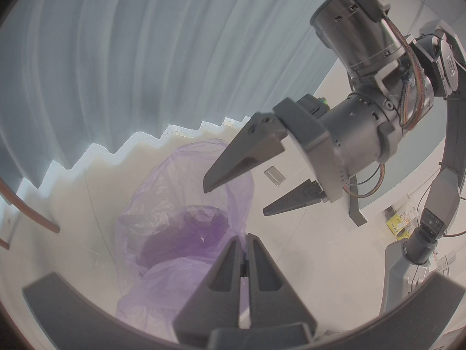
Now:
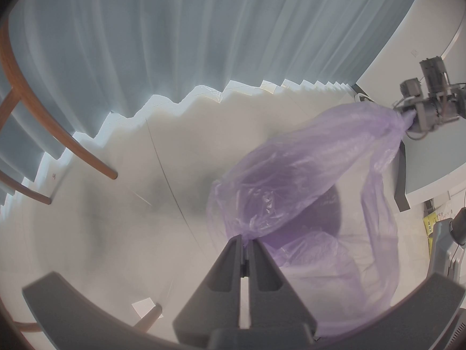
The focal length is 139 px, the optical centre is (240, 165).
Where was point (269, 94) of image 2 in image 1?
[210, 134]
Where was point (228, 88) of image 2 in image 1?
[167, 133]
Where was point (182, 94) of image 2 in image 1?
[118, 144]
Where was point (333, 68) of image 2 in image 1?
[275, 102]
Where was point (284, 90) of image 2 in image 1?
[226, 129]
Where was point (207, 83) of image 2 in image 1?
[144, 130]
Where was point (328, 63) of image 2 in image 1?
[269, 98]
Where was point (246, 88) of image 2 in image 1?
[185, 131]
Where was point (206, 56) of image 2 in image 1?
[141, 104]
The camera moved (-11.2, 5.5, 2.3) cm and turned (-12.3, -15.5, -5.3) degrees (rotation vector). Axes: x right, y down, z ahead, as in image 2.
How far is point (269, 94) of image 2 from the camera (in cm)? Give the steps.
In image 1: (210, 134)
Lens distortion: too large to triangulate
Estimated depth ~ 75.8 cm
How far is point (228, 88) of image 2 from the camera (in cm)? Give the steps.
In image 1: (167, 133)
Lens distortion: too large to triangulate
Estimated depth ~ 69.3 cm
